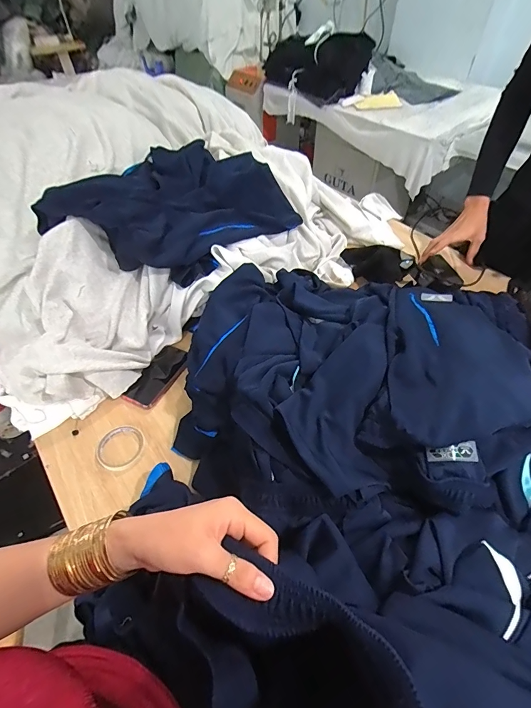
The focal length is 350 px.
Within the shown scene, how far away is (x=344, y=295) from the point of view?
0.751 metres

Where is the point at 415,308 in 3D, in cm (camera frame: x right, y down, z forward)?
(25.9, -7.8, 61.3)

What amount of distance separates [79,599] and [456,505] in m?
0.507

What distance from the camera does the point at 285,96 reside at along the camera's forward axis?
208.1 centimetres

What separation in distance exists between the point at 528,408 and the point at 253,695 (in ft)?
1.515

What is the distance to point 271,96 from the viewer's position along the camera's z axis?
2.056 m

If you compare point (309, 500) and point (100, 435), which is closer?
point (309, 500)

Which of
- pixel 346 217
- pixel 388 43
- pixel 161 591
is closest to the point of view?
pixel 161 591

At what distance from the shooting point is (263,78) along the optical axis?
222.3 cm

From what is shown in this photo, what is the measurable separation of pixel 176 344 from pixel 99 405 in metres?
0.223

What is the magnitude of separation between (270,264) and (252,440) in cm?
48.4

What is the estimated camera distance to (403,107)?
1.810 m

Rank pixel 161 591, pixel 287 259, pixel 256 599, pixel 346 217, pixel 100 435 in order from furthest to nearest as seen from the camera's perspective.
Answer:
pixel 346 217 → pixel 287 259 → pixel 100 435 → pixel 161 591 → pixel 256 599

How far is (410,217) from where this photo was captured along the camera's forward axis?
2609 mm

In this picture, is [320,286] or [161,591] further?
[320,286]

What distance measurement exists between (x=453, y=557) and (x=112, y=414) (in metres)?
0.640

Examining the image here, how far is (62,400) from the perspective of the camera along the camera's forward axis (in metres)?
0.718

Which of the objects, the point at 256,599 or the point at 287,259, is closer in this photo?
the point at 256,599

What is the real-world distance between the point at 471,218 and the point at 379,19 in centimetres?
206.4

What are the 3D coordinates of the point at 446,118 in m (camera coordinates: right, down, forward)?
(0.843, -1.096, 1.650)

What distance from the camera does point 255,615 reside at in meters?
0.263

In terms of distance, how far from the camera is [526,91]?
820 millimetres

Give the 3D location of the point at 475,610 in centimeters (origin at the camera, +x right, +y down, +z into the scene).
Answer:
(22.9, 28.0, 38.7)
